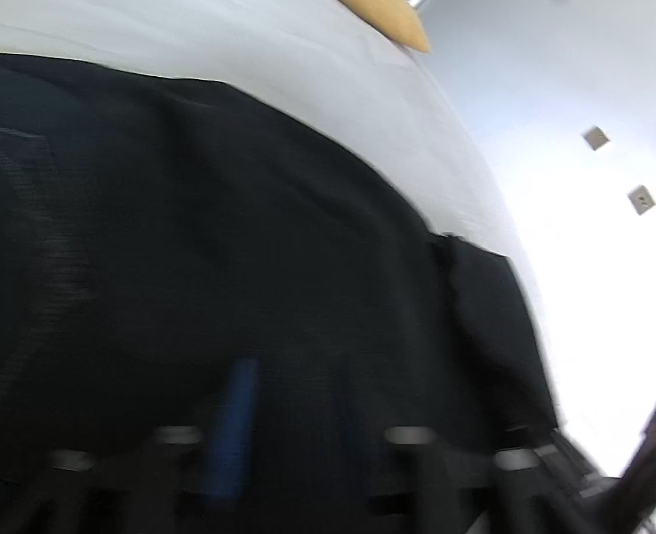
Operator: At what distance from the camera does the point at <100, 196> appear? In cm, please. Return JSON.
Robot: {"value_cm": 10.9}
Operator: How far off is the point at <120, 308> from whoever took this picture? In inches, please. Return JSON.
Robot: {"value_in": 3.9}
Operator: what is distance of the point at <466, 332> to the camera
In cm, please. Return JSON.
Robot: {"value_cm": 20.8}
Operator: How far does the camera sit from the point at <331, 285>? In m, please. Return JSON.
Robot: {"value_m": 0.167}
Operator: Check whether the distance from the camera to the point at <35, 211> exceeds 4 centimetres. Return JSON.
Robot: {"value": true}
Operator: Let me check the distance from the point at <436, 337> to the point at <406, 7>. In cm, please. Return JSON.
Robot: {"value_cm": 97.3}
